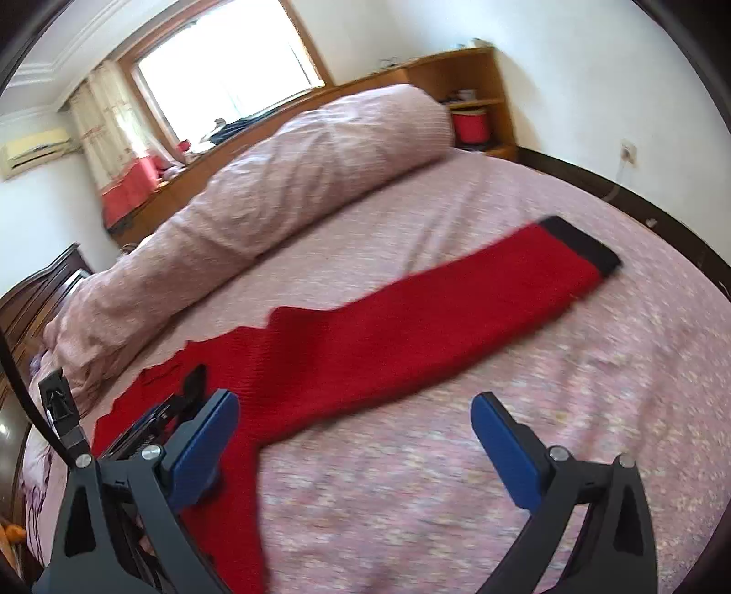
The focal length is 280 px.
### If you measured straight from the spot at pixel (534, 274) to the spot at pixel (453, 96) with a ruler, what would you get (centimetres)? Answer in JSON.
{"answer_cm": 192.3}

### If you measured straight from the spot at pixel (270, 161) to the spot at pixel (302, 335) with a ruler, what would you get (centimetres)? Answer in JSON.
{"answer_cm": 39.4}

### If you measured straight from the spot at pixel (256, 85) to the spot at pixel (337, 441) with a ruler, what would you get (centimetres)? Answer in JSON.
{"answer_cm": 277.0}

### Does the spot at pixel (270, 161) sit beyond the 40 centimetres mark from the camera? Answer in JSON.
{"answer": true}

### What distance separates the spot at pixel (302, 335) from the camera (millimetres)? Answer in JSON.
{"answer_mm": 282}

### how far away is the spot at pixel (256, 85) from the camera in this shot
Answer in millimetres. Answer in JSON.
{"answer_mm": 1768}

